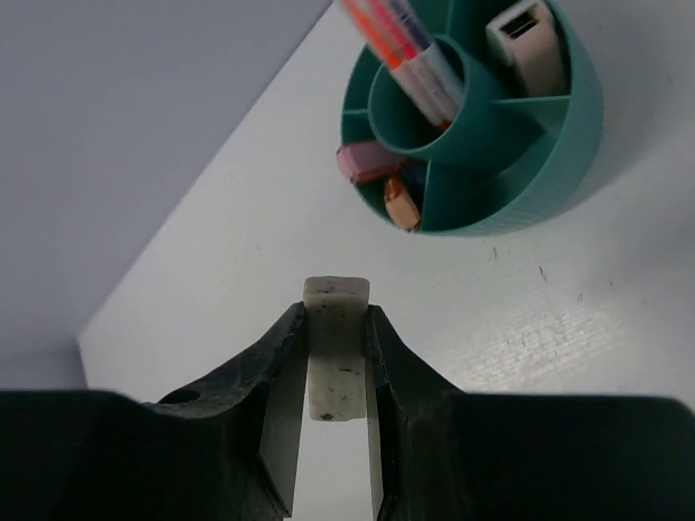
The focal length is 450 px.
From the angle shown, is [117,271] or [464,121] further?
[117,271]

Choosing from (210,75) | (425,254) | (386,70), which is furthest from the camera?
(210,75)

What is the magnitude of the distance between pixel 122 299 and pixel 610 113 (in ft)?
2.396

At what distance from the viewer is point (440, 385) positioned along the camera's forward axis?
0.274 feet

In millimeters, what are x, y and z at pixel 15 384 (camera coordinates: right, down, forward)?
(-621, 232, 837)

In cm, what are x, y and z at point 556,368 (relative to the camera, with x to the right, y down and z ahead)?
(14.2, 7.4, 30.1)

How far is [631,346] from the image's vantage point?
0.892 ft

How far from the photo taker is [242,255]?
20.85 inches

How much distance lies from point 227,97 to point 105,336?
1.717 ft

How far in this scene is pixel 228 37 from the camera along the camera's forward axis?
428 mm

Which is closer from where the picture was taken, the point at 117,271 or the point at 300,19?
the point at 300,19

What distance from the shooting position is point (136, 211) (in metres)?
0.607

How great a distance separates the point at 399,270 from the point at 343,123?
139mm

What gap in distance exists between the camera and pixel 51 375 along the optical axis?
883mm

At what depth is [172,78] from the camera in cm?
44.5

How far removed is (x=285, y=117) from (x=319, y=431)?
0.327m

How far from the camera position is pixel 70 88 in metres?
0.412
